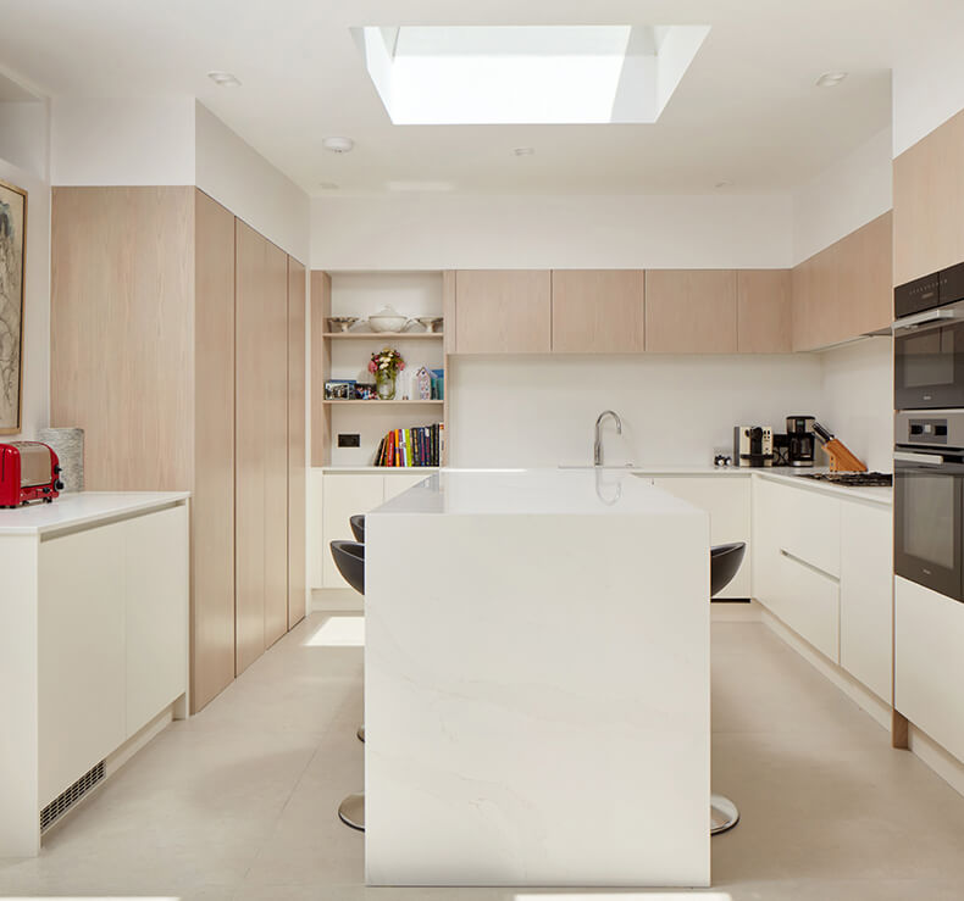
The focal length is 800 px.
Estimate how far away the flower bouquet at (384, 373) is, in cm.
510.9
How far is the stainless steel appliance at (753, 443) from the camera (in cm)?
500.8
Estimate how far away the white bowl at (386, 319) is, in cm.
507.0
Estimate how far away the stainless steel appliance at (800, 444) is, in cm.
503.1
